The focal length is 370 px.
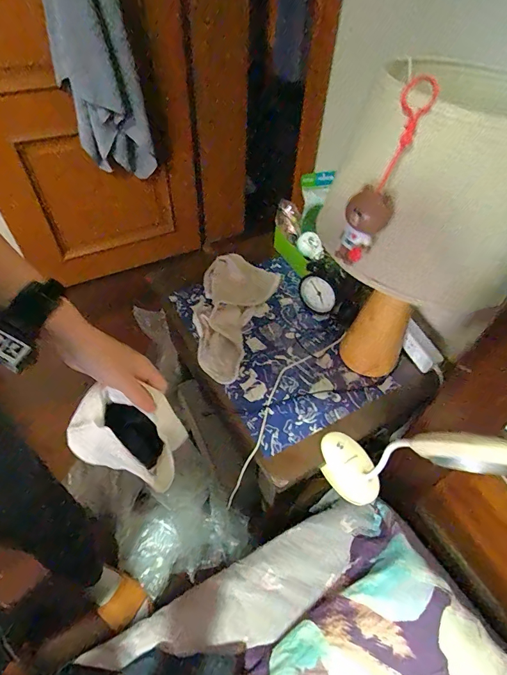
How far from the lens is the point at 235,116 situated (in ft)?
3.302

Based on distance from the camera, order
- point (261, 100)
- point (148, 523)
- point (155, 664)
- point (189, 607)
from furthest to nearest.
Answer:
point (148, 523) → point (261, 100) → point (189, 607) → point (155, 664)

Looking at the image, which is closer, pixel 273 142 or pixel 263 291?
pixel 263 291

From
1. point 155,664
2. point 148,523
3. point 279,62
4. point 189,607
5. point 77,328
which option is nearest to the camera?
point 77,328

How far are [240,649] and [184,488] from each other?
1.731 feet

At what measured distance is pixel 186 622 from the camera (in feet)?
1.881

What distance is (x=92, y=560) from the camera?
3.290 ft

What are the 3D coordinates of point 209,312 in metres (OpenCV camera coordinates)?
(-0.098, -0.056, 0.825)

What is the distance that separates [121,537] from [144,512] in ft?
0.279

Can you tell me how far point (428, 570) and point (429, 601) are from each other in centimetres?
3.7

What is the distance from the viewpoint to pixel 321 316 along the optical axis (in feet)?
2.697

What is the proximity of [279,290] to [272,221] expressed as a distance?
0.805 ft

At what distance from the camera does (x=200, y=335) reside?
0.788 meters

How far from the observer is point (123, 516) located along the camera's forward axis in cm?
106.6

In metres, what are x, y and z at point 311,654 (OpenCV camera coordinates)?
(0.073, 0.401, 0.474)

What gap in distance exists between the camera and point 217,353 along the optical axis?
0.757 m

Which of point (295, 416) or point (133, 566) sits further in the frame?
point (133, 566)

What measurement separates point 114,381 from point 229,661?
430mm

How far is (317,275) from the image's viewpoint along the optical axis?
0.802 metres

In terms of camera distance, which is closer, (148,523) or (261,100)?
(261,100)

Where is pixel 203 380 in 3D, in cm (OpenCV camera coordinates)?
(-9.9, 8.4, 73.8)

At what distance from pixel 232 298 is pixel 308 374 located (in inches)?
9.69

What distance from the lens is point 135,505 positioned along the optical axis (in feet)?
3.551
